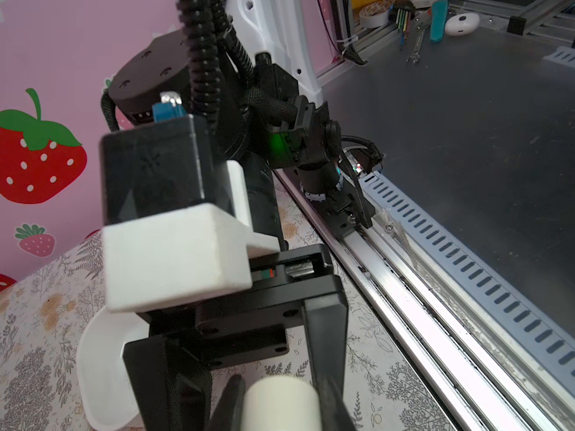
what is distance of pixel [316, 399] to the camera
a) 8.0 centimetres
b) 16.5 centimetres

a)

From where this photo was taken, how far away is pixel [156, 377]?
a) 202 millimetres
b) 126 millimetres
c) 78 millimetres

b)

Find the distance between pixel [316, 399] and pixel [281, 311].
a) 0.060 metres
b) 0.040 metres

a)

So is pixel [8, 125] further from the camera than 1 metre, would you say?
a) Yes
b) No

b)

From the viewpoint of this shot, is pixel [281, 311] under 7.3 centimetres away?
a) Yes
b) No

b)

